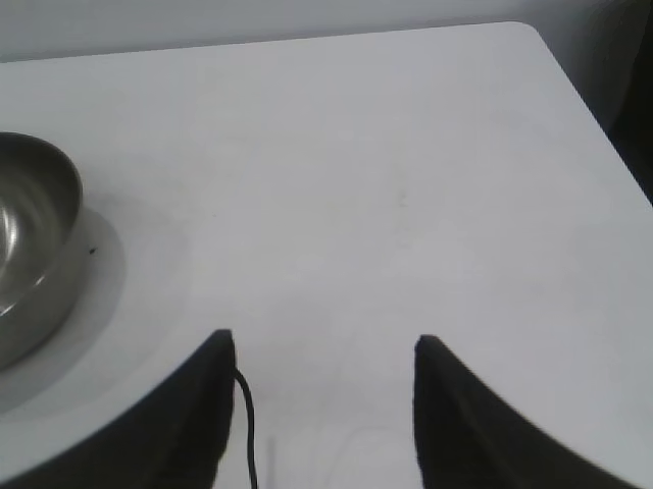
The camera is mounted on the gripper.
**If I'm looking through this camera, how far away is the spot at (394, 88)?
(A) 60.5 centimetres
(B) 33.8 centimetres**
A

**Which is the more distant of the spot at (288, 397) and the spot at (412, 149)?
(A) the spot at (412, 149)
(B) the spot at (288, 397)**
A

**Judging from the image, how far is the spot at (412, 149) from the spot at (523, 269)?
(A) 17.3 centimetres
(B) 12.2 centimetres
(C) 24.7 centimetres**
A

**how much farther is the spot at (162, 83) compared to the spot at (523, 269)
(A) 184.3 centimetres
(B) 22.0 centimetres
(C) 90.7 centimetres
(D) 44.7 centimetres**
B

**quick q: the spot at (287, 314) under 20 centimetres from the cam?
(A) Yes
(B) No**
B

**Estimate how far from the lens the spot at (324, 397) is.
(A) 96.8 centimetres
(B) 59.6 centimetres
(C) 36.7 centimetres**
C

